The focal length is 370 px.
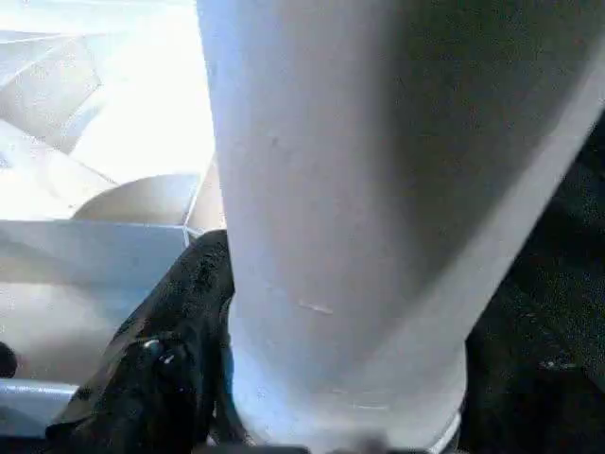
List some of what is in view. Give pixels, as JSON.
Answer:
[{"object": "leg", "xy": [350, 209]}]

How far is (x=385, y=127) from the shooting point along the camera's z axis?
0.145 feet
